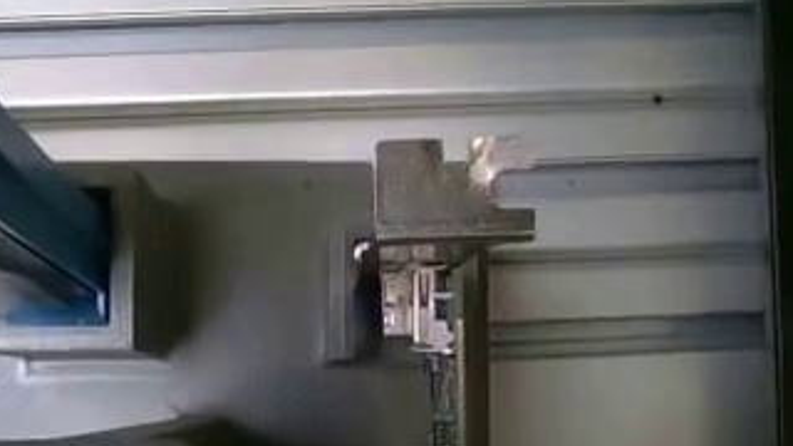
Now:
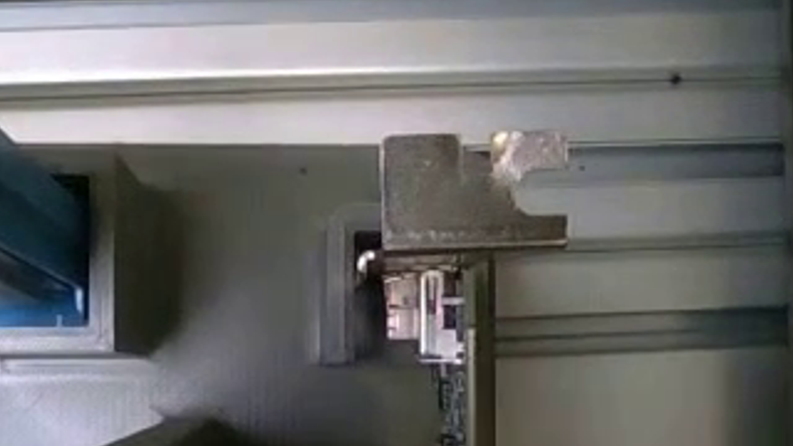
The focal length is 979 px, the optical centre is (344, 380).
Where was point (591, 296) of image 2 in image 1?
[579, 302]
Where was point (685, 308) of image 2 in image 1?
[668, 313]
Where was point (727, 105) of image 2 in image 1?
[706, 123]
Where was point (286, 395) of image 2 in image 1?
[292, 394]
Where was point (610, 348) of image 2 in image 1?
[598, 351]
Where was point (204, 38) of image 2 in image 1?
[217, 63]
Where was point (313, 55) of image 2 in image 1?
[318, 79]
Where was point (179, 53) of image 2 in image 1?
[194, 77]
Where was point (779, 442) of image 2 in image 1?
[760, 440]
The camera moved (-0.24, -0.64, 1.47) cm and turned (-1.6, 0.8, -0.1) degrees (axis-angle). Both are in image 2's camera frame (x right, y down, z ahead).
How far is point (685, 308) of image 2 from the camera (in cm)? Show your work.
Same point in image 1: (668, 313)
Lens distortion: small
Without the rotation = (668, 313) rotated by (1.6, -0.8, 0.1) degrees = (654, 286)
Parallax in x = 654 − 685 = -31 px
Pixels from centre = 654 − 344 = 310 px
Depth = (focal length × move right − pixels from centre × move ahead) / parallax = (979 × (-0.24) − 310 × 1.47) / (-31) = (-234.96 − 455.7) / (-31) = -690.66 / (-31) = 22.3 cm
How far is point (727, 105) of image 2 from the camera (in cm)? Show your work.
Same point in image 1: (706, 123)
Lens distortion: small
Without the rotation = (706, 123) rotated by (1.6, -0.8, 0.1) degrees = (694, 96)
Parallax in x = 694 − 727 = -33 px
Pixels from centre = 694 − 344 = 350 px
Depth = (focal length × move right − pixels from centre × move ahead) / parallax = (979 × (-0.24) − 350 × 1.47) / (-33) = (-234.96 − 514.5) / (-33) = -749.46 / (-33) = 22.7 cm
